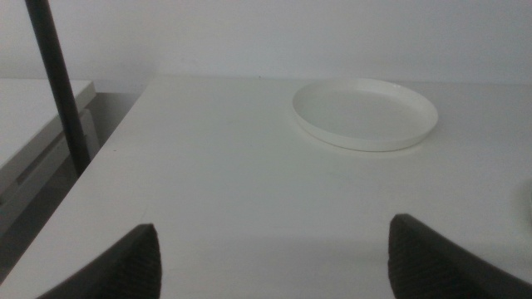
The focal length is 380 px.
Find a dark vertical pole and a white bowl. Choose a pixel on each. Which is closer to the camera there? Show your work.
Dark vertical pole: pixel (57, 83), depth: about 38.3 cm
White bowl: pixel (364, 112), depth: about 51.8 cm
Comparison: 38.3 < 51.8
Closer to the camera: dark vertical pole
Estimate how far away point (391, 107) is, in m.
0.530
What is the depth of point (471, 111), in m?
0.528
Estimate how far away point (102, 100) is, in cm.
66.8
